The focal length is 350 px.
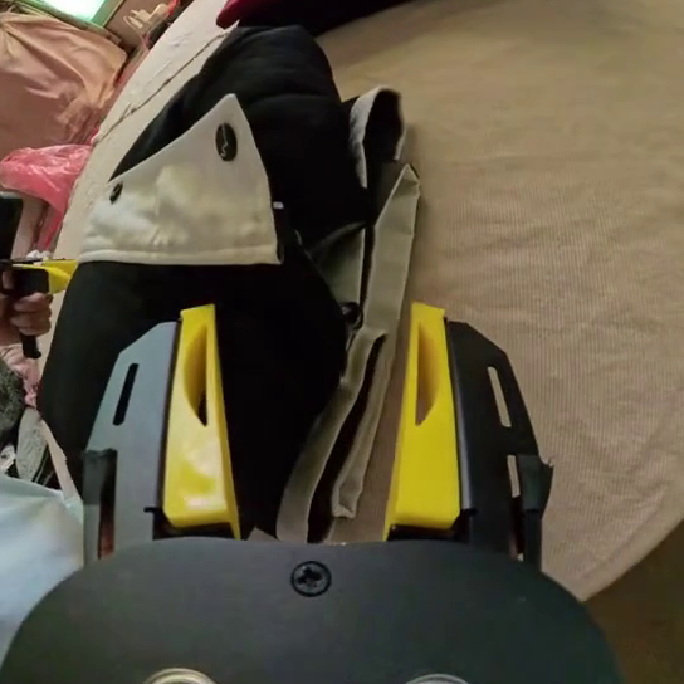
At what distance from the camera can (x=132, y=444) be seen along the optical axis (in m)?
0.069

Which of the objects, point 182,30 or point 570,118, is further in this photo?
point 182,30

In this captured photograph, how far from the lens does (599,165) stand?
5.74 inches

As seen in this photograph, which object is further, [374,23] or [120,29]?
[120,29]

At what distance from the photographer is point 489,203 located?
17.8cm

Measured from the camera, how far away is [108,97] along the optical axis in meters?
1.259

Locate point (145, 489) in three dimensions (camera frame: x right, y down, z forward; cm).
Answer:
(-3.9, 3.1, 6.2)

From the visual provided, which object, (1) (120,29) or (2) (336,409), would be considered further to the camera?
(1) (120,29)

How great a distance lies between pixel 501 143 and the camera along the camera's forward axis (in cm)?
17.7

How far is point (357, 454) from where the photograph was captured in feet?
0.611

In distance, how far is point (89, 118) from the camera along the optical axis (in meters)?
1.264

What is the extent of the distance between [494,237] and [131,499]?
19.1 centimetres

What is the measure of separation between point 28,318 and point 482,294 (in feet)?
1.593

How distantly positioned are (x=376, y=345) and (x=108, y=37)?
7.412 feet

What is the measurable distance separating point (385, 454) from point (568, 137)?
20.5 centimetres

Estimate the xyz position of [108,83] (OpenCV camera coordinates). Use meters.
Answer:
(-1.186, -1.323, 1.239)

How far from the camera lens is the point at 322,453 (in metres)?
0.176

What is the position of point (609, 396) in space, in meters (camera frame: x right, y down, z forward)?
(0.122, 0.027, 0.135)

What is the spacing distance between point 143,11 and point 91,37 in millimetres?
477

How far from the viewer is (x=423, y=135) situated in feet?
0.674

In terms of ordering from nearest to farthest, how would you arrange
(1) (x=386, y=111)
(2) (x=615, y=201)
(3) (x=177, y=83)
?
(2) (x=615, y=201)
(1) (x=386, y=111)
(3) (x=177, y=83)

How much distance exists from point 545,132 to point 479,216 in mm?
68

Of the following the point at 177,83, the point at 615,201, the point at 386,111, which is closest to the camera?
the point at 615,201
